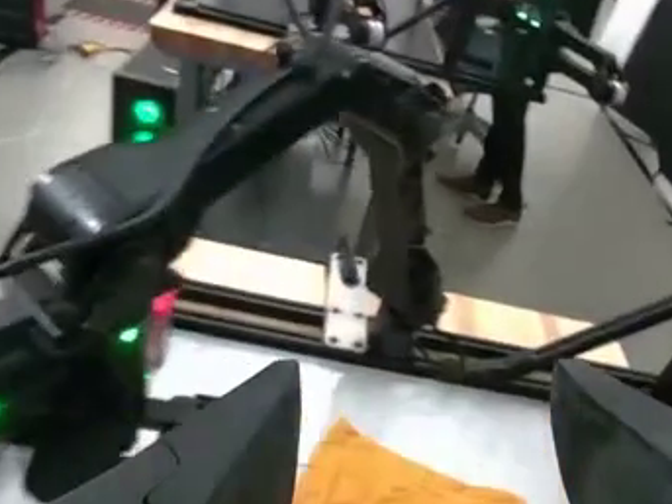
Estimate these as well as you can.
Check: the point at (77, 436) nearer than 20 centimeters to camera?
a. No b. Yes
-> a
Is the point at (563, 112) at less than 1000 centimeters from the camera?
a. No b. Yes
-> b
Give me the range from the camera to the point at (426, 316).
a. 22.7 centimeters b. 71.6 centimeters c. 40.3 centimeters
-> b
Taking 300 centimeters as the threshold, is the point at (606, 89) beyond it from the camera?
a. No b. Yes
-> a
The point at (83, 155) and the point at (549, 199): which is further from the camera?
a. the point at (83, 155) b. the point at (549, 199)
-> b
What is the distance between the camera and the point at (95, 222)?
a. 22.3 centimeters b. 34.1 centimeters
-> b
